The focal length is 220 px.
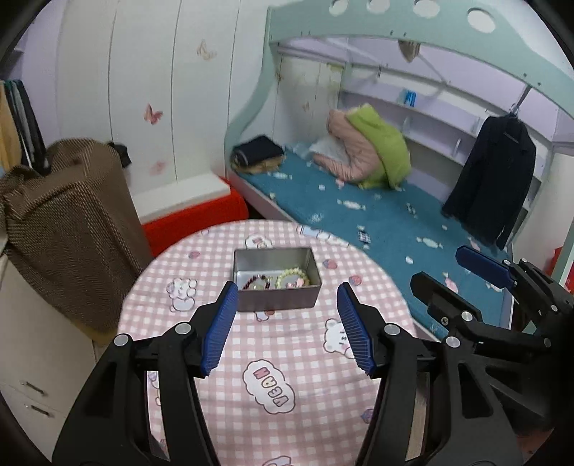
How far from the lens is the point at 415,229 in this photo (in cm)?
109.9

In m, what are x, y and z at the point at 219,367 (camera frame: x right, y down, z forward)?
(-0.103, 0.209, 0.277)

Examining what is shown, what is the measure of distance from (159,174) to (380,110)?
5.890 ft

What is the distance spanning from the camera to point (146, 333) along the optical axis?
29.4 centimetres

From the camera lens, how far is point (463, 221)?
1158mm

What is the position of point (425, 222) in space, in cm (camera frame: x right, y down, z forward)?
(84.9, -5.4, 117.1)

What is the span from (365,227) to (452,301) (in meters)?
1.017

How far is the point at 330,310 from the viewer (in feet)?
1.250

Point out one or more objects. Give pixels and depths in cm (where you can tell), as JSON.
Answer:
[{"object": "red bench", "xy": [193, 219], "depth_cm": 119.9}, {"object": "open metal tin", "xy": [276, 301], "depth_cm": 35.2}, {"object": "dark coat", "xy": [491, 179]}, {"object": "pale green bead bracelet", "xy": [292, 277]}, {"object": "blue cover", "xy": [376, 215], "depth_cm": 116.8}, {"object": "dark red bead bracelet", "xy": [255, 281]}]

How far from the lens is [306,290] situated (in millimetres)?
344

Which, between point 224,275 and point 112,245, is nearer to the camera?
point 224,275

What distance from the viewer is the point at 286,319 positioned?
0.361 meters

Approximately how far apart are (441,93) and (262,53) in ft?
4.445

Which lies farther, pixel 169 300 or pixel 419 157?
pixel 419 157

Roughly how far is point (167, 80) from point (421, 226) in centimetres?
172.5

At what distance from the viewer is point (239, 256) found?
0.400 metres

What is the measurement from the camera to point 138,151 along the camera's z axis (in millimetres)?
1056

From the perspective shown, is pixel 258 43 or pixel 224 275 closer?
pixel 224 275
